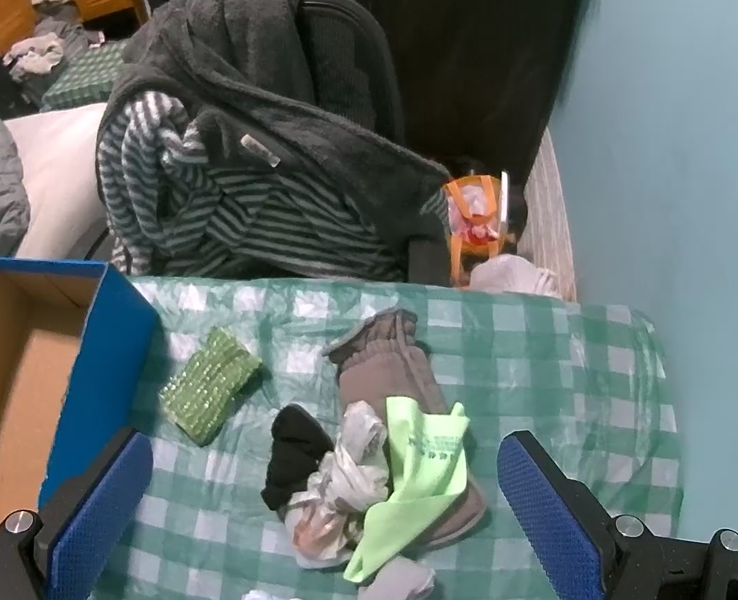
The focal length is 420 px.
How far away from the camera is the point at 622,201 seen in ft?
1.954

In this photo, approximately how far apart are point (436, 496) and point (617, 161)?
61.7 cm

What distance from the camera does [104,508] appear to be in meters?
0.072

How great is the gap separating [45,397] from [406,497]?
428 mm

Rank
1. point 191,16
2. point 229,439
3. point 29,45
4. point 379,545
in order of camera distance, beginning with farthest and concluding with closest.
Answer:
point 29,45
point 191,16
point 229,439
point 379,545

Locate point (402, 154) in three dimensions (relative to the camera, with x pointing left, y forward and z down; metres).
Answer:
(-0.044, 0.504, -0.179)

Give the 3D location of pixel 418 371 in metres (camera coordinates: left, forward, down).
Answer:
(-0.043, 0.364, 0.062)

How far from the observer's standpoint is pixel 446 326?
43.4cm

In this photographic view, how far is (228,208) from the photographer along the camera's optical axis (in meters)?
0.629

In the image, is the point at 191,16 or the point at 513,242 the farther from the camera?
the point at 513,242

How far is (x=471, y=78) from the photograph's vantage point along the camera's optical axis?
94.4cm

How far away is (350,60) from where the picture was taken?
0.480 m

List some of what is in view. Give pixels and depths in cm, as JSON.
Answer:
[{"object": "desk", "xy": [583, 366], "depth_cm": 40.7}]

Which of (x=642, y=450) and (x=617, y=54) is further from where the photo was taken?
(x=617, y=54)

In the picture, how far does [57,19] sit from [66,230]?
1970mm

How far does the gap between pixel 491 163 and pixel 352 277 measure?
0.730 m

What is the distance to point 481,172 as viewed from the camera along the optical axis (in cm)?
115.6

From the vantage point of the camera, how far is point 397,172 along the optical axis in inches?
20.32
